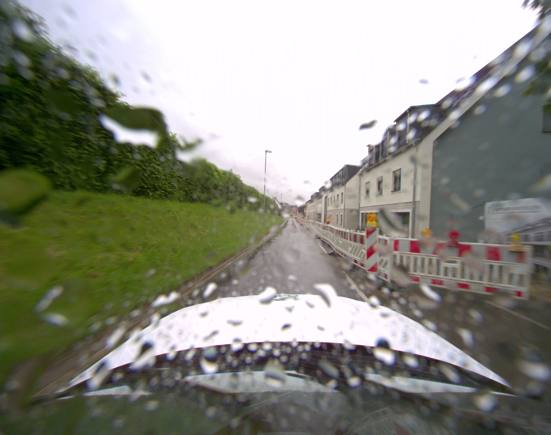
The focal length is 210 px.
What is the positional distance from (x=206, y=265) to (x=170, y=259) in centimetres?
94

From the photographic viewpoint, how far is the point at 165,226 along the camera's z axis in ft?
20.8

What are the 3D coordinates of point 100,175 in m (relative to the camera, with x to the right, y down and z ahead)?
(-6.00, -1.37, 6.92)

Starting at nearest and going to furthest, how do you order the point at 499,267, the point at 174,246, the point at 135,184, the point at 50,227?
the point at 50,227 → the point at 174,246 → the point at 499,267 → the point at 135,184

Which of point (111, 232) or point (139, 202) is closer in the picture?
point (111, 232)

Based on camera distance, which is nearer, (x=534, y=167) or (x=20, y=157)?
(x=20, y=157)

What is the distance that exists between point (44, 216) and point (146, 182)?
557 centimetres

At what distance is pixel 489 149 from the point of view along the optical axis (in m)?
10.7

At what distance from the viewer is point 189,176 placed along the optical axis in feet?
39.5

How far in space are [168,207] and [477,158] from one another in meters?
15.0

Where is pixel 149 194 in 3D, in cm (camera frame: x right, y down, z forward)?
(-582, -96, 922)

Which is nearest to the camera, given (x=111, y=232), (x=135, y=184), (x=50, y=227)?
(x=50, y=227)

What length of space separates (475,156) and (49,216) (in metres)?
16.3

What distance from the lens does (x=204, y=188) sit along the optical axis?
14182 millimetres

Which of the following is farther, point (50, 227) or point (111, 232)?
point (111, 232)

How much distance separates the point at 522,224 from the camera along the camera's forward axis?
16.7 ft

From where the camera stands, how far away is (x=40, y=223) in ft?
11.8

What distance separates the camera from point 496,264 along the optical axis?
20.3 feet

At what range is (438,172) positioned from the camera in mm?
10810

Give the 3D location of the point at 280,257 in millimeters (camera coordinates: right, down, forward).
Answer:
(39, 1521, 7663)

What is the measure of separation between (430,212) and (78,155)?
1487 centimetres

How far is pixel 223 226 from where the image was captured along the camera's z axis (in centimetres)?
1068

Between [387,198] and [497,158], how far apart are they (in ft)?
18.1
